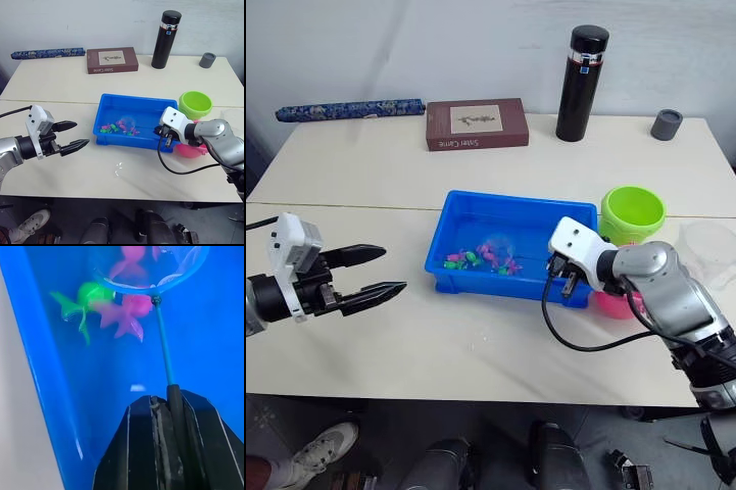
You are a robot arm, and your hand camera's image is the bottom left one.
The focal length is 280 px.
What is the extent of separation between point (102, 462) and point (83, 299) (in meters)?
0.127

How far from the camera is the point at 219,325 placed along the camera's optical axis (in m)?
0.183

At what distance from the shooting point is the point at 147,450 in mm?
62

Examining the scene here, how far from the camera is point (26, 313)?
0.386 ft

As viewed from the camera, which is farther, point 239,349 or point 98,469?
point 239,349

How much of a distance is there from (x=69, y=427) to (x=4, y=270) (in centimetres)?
7.0

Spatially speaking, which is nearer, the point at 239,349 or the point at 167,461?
the point at 167,461

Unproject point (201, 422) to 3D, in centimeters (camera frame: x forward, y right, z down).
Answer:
(6.9, 2.0, 1.3)

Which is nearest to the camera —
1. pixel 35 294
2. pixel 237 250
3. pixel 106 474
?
pixel 106 474

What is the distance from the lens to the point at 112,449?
6.5cm

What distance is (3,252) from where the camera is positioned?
12.6 centimetres

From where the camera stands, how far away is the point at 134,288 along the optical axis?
15.1cm

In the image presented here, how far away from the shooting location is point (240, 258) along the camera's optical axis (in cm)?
20.0

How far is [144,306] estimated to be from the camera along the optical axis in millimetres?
173

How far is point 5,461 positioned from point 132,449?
0.128m

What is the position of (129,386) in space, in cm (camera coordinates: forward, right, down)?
(16.3, 0.4, 1.0)

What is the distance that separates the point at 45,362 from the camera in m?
0.111

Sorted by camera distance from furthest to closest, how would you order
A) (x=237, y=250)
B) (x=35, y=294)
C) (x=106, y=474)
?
1. (x=237, y=250)
2. (x=35, y=294)
3. (x=106, y=474)

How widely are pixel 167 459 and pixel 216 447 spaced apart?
0.012 m

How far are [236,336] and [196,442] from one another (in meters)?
0.135

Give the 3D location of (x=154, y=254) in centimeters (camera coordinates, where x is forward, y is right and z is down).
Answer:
(17.5, 2.0, -7.0)

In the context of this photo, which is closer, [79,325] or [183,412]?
[183,412]
